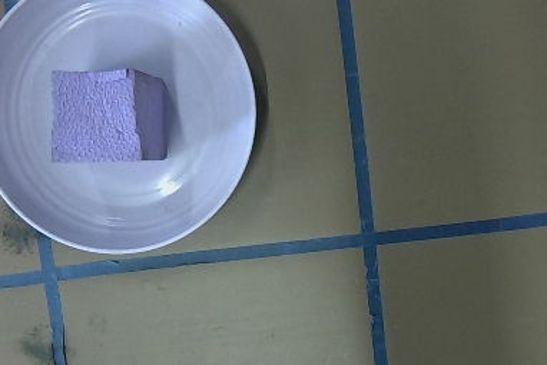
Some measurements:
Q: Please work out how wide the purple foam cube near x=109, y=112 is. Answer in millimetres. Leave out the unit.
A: 74
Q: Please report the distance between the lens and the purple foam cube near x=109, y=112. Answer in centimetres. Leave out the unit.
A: 42.2
